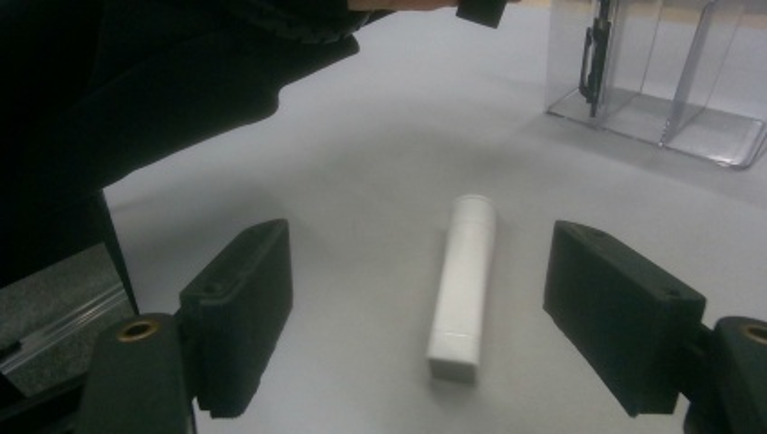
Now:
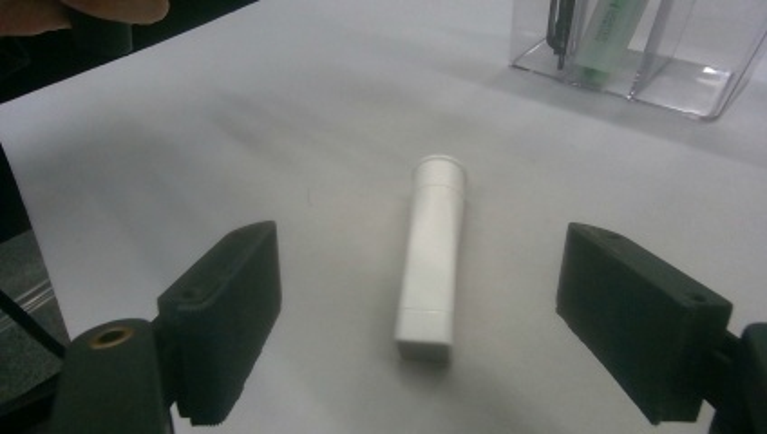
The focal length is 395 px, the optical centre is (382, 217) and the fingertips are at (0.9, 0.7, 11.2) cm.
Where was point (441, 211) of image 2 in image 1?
[473, 244]
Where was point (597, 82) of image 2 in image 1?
[629, 129]
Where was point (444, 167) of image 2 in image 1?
[477, 205]
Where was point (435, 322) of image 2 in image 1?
[463, 344]
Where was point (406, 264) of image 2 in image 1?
[439, 291]
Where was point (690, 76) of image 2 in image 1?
[721, 126]
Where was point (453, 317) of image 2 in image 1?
[480, 340]
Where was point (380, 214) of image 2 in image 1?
[419, 246]
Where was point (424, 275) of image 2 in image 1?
[454, 301]
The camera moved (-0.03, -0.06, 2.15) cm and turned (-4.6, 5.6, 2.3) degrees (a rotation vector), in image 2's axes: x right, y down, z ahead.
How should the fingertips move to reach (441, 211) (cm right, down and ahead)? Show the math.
Match in image 1: (473, 244)
Lens distortion: small
With the camera's turn undone = (473, 244) rotated by (4.6, -5.6, -2.3) degrees = (433, 209)
Shift in x = 433 - 441 = -8 px, too small to triangulate
Estimated depth: about 16.2 cm
Right of the camera = (x - centre x) * depth / focal length = (441 - 382) * 16.2 / 395 = 2.4 cm
Down from the camera = (y - centre y) * depth / focal length = (211 - 217) * 16.2 / 395 = -0.2 cm
From the fingertips = (right, down, depth) - fingertips = (2.4, -0.2, 16.2) - (0.9, 0.7, 11.2) = (1.5, -0.9, 5.0) cm
Between the fingers? no
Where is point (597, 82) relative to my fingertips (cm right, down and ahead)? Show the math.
Match in image 1: (629, 129)
Lens distortion: small
With the camera's turn undone = (629, 129) rotated by (4.6, -5.6, -2.3) degrees = (579, 92)
Shift in x = 579 - 597 = -18 px
Pixels from centre = 579 - 382 = 197 px
Depth = (focal length * move right - pixels from centre * move ahead) / shift = (395 * (-0.03) - 197 * 2.15) / (-18) = (-11.85 - 423.55) / (-18) = -435.4 / (-18) = 24.2 cm
Right of the camera: about 13.3 cm
Down from the camera: about -8.4 cm
From the fingertips = (right, down, depth) - fingertips = (13.3, -8.4, 24.2) - (0.9, 0.7, 11.2) = (12.4, -9.1, 13.0) cm
Between the fingers? no
